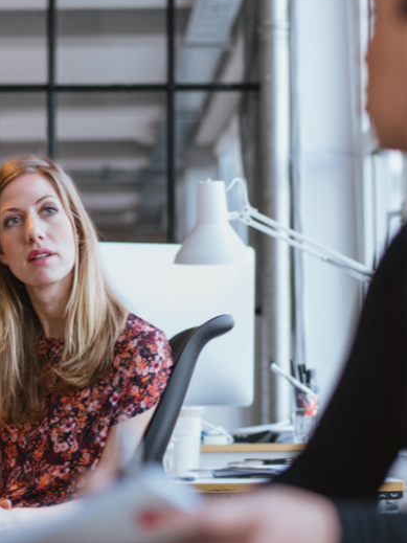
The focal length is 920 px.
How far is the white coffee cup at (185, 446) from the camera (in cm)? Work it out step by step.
Edge pixels: (184, 408), (182, 475)
Actual size ≈ 18.2 cm
Apparent size = √((184 - 182)² + (475 - 408)²) = 67 px
Distance from the camera = focal length · actual size / apparent size = 920 · 18.2 / 67 = 249.9 cm
